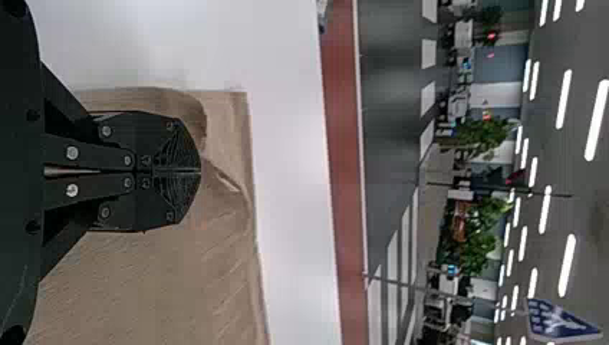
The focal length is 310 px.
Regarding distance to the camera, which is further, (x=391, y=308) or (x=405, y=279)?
(x=405, y=279)

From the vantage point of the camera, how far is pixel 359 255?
11.596ft

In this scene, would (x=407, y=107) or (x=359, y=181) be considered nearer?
(x=359, y=181)

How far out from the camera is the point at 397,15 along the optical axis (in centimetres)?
409.8

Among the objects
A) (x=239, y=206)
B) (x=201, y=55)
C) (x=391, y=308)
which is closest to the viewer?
(x=201, y=55)

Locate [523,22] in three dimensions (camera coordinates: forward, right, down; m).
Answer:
(10.491, 7.460, -5.077)

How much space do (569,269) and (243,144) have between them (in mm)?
7159

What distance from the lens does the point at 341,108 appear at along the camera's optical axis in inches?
108.25

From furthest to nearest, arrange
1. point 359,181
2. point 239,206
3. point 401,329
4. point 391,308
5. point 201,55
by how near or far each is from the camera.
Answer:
point 401,329, point 391,308, point 359,181, point 239,206, point 201,55

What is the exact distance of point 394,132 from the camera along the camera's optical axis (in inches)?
173.92

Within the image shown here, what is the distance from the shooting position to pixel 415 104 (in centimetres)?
567.2

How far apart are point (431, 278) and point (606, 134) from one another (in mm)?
4791

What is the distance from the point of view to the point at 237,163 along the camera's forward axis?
32.5 centimetres

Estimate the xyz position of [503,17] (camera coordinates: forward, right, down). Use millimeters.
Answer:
(10753, 6943, -5354)

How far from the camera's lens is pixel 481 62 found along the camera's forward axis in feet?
37.27

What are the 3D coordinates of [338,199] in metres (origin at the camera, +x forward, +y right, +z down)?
(2.862, 0.308, 0.256)

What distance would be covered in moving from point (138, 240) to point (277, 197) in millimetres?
198

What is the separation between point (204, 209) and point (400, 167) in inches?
193.38

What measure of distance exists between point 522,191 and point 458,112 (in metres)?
3.56

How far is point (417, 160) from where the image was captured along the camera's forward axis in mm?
6154

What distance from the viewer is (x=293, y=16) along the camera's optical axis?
40.8 cm

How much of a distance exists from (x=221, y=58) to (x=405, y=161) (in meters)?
5.27

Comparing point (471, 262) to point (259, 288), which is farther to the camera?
point (471, 262)
